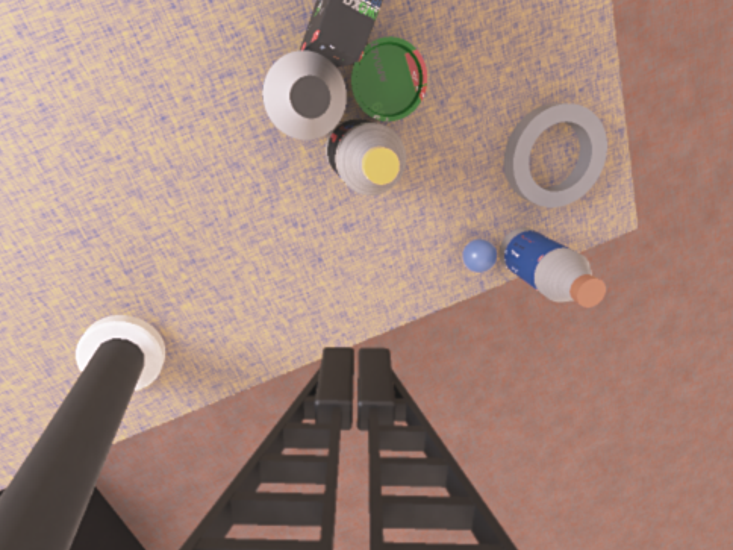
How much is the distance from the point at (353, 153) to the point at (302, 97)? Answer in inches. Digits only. 3.2
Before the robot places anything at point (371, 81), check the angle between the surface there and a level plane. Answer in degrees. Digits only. 0
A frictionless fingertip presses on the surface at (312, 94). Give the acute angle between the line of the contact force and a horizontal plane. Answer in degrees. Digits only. 90
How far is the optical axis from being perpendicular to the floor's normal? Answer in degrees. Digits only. 67
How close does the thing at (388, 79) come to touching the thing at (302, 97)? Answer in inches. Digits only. 0.8
